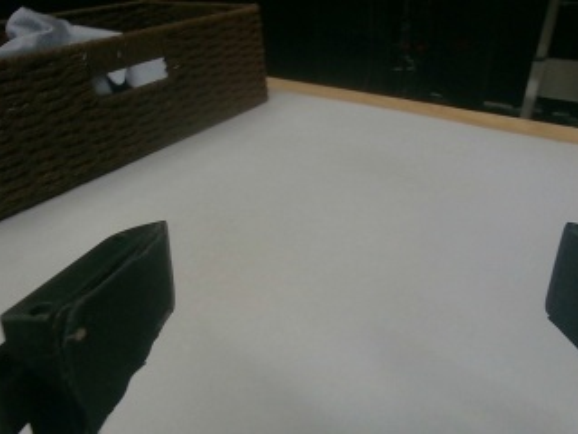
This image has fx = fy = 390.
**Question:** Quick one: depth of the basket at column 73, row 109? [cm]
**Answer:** Looks like 36.7 centimeters.

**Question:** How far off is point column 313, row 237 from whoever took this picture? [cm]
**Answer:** I'd say 29.3 centimeters.

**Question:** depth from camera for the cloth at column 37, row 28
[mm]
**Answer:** 432 millimeters.

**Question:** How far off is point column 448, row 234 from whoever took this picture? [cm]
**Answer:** Estimated at 28.0 centimeters.

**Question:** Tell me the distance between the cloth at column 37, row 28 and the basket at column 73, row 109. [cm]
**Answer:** About 14.0 centimeters apart.

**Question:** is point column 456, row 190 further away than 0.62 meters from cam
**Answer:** no

